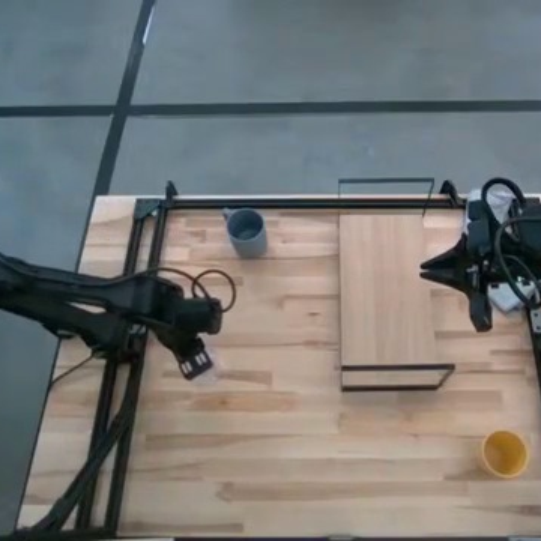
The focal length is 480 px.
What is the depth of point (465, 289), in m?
0.64
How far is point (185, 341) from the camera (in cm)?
89.4
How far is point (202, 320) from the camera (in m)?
0.80
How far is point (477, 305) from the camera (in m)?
0.60
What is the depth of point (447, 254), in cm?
67.8
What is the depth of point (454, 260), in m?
0.68
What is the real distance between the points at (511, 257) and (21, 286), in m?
0.68
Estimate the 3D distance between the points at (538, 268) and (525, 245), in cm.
3.3
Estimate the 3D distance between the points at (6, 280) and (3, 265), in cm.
2.6
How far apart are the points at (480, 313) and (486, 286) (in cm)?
5.6
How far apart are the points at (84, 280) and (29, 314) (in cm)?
15.5
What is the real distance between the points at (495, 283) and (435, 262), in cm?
8.8
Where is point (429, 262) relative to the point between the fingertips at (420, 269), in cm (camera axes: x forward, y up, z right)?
-0.9, 1.1, 1.1
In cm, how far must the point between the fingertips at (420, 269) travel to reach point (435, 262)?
2.5
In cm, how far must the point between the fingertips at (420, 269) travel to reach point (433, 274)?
2.9
